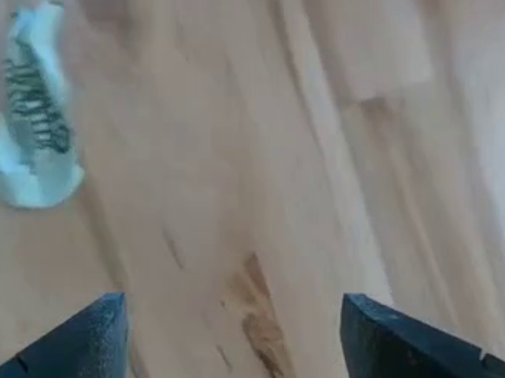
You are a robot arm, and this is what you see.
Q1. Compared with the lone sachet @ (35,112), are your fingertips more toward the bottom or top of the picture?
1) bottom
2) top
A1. 1

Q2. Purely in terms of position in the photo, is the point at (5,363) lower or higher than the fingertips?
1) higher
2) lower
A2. 2

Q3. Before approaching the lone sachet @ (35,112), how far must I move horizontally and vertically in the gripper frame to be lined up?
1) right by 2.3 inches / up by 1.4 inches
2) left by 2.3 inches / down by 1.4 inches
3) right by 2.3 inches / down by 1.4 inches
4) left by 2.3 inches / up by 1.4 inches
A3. 4

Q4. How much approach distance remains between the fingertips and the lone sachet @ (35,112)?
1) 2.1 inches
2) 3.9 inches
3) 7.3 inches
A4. 1

